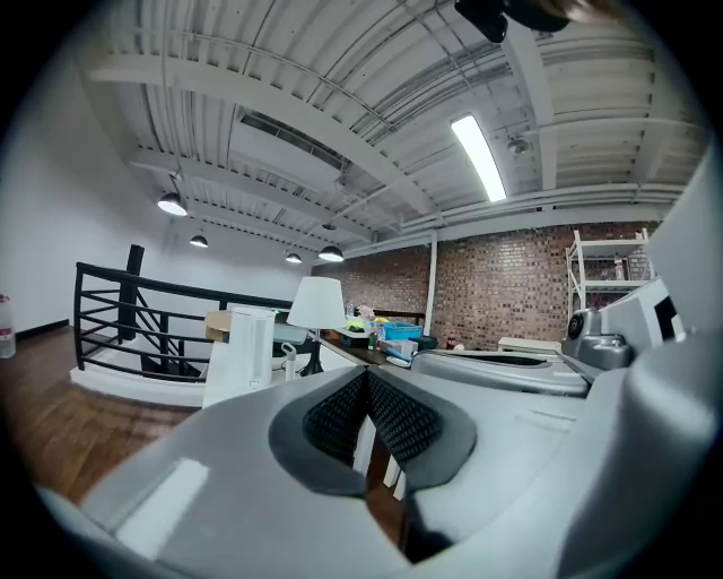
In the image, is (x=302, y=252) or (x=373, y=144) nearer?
(x=373, y=144)

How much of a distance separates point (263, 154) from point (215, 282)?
13.899 ft

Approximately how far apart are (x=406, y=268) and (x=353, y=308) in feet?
7.743

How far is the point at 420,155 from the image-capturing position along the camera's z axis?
6.027 ft

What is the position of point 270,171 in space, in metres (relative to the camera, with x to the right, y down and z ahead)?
(-1.265, -1.550, 1.924)

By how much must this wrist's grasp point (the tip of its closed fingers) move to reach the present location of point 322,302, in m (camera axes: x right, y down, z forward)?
(-0.139, 0.008, 0.437)

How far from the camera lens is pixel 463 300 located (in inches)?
100.10

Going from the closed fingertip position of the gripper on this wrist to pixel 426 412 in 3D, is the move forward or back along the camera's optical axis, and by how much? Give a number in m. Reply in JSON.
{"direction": "back", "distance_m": 0.045}

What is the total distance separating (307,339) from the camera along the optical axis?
0.814 metres

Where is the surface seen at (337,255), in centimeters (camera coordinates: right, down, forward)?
(-50.7, -57.8, 335.2)

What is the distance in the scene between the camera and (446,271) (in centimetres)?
285.1

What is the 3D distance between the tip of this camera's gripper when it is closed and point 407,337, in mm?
1277

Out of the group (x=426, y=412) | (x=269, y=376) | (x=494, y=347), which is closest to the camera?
(x=426, y=412)

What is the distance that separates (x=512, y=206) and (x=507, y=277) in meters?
1.038

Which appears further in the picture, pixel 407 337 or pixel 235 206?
pixel 235 206

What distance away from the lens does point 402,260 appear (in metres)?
3.650

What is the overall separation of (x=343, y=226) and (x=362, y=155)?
2074mm

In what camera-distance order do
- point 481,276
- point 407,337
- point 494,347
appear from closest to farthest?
point 407,337 → point 494,347 → point 481,276

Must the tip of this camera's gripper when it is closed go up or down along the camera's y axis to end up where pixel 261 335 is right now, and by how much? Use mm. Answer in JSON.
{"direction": "down", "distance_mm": 76}

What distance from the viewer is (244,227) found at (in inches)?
171.73

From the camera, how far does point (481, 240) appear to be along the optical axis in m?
2.450

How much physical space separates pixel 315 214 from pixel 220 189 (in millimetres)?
2220

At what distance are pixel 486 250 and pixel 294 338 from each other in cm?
295.3

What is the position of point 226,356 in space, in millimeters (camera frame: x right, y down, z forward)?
(-552, 297, 551)

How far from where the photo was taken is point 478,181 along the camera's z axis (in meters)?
2.031

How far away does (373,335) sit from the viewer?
42.96 inches

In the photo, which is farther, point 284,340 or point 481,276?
point 481,276
